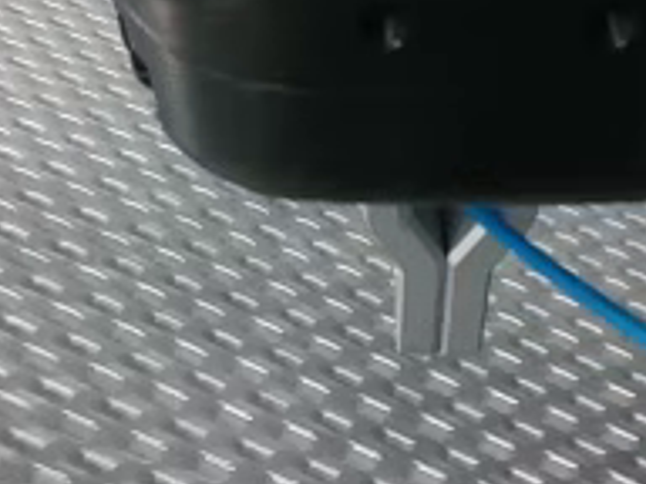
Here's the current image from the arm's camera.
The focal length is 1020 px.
pixel (8, 304) depth estimate:
33 cm.
pixel (368, 371) camera distance:
33 cm.
Euclidean pixel (587, 364)–pixel (405, 378):
7 cm.
pixel (587, 364) depth estimate:
36 cm.
range to pixel (79, 240):
36 cm.
spatial distance pixel (79, 240) to pixel (8, 304):
4 cm.
camera-to-pixel (132, 391) distance:
31 cm.
camera depth of pixel (210, 240):
37 cm.
